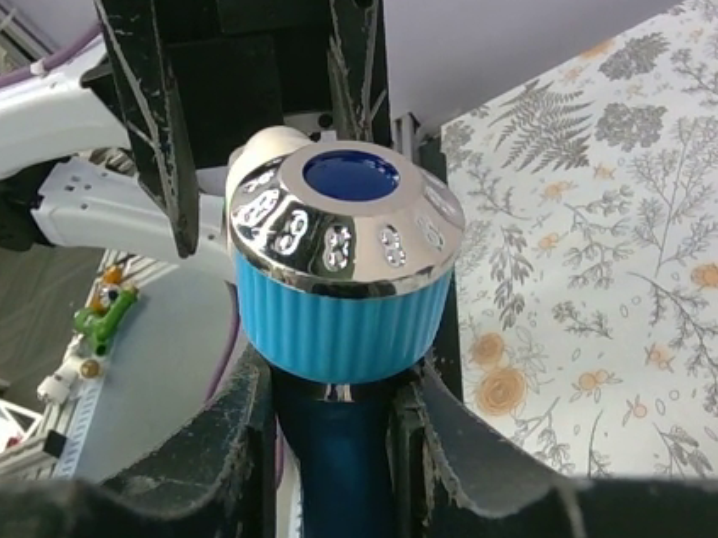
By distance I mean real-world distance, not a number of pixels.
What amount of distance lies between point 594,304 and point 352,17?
33.4 cm

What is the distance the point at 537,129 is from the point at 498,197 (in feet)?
0.273

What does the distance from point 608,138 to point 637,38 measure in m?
0.130

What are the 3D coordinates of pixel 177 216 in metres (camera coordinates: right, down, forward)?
(-0.057, -0.016, 0.207)

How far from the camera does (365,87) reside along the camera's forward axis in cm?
22.2

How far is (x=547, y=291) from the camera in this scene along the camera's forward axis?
0.519 m

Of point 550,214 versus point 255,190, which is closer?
point 255,190

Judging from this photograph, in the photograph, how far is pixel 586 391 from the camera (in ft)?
1.475

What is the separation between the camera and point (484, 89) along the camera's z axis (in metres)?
0.776

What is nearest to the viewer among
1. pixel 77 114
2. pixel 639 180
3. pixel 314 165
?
pixel 314 165

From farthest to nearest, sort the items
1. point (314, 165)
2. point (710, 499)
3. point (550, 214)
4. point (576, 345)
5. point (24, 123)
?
point (550, 214), point (576, 345), point (24, 123), point (314, 165), point (710, 499)

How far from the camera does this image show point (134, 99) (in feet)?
0.718

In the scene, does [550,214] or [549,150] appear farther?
[549,150]

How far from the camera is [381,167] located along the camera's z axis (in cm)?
11.3

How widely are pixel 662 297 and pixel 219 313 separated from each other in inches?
19.38

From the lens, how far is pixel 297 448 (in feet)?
0.395

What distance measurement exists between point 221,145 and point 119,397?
62.3 centimetres

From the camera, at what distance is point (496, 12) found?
2.326 feet

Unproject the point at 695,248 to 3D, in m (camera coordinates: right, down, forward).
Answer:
(0.235, -0.014, 0.466)

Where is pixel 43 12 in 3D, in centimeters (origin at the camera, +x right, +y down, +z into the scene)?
(-33.5, -27.2, 70.0)

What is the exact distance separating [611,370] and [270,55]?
0.320 meters

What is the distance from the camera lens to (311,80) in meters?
0.264
